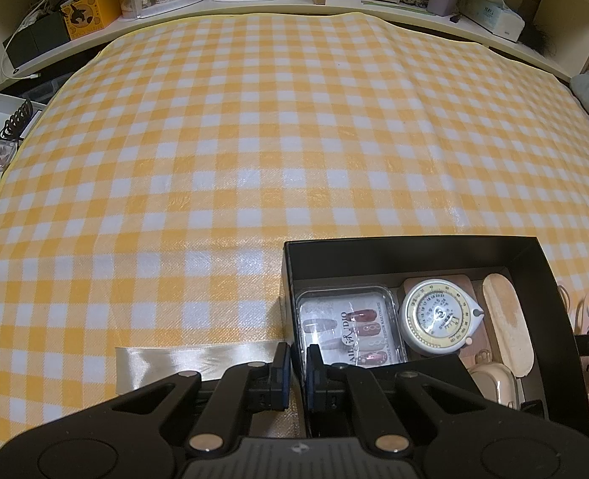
**Question:** Please compare the round tape measure near (x=439, y=314) and point (x=261, y=193) and say which is nearer to the camera. Reply in plain English.
**Answer:** The round tape measure near (x=439, y=314) is nearer the lens.

**Question:** What is the distance between the camera and the small beige case near (x=494, y=385) (cm)? Reply in plain English.
**Answer:** It's 15.2 cm away.

**Question:** Point (x=266, y=104) or the wooden brush near (x=508, y=324), which one's closer? Reply in plain English.
**Answer:** Looks like the wooden brush near (x=508, y=324).

**Question:** i need the depth for the cream satin ribbon near (x=199, y=362)
(Unit: cm) Reply in plain English.
**Answer:** I'd say 18.7 cm.

**Question:** Looking at this photo, what's the depth of point (x=480, y=43) (cm)? Reply in plain English.
**Answer:** I'd estimate 48.1 cm.

**Question:** Estimate how far from the lens the black box near (x=422, y=249) is. (Unit: cm) Reply in plain English.
**Answer:** Approximately 19.3 cm.

